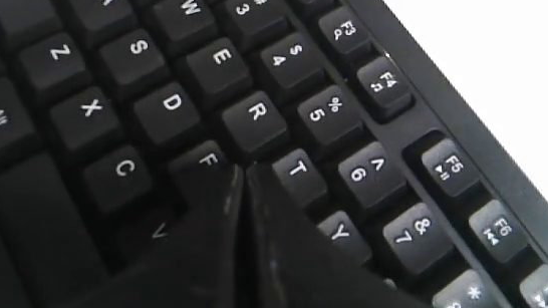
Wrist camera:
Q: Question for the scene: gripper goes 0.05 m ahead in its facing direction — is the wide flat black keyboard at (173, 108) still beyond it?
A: No
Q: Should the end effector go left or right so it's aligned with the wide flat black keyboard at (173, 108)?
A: left
